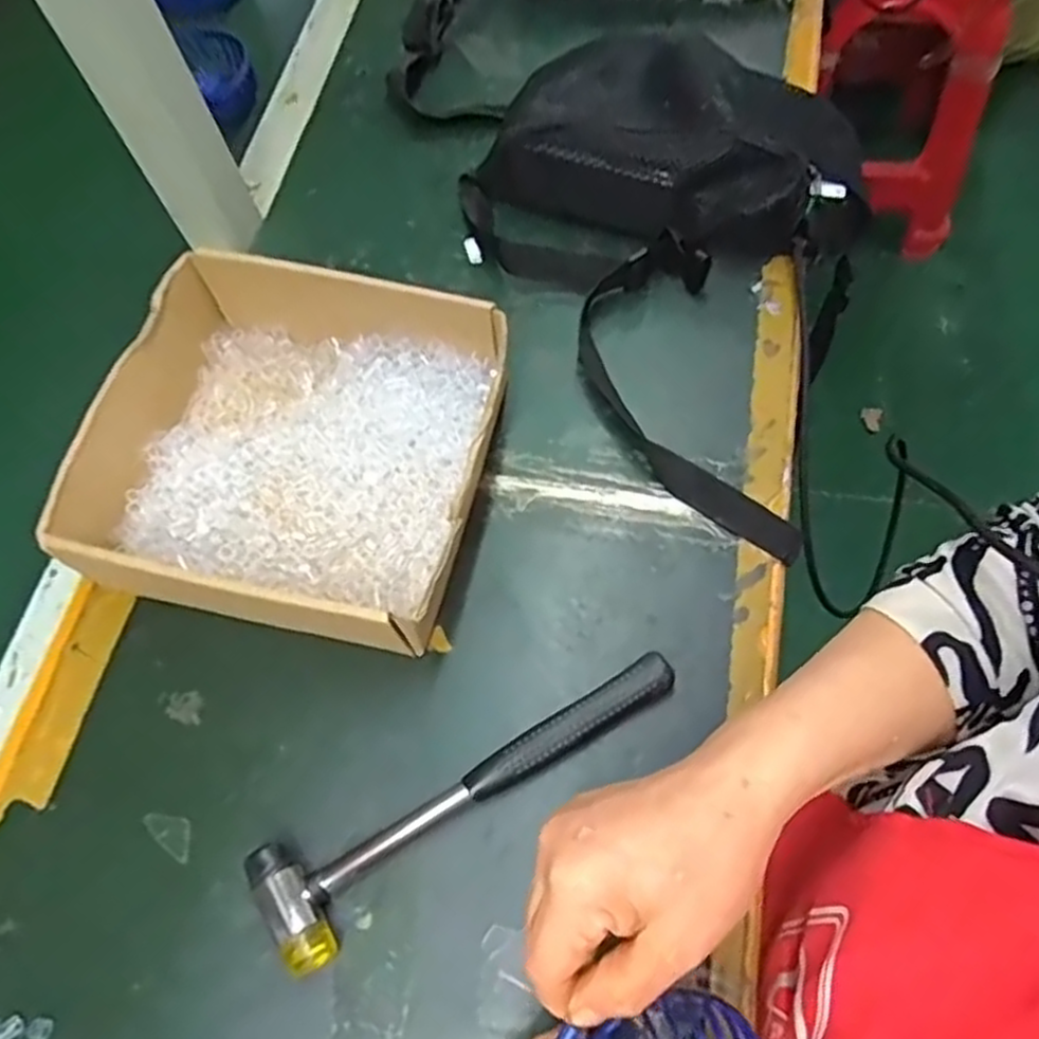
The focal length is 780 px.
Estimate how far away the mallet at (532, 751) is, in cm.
41.3
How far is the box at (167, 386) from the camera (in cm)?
46.4
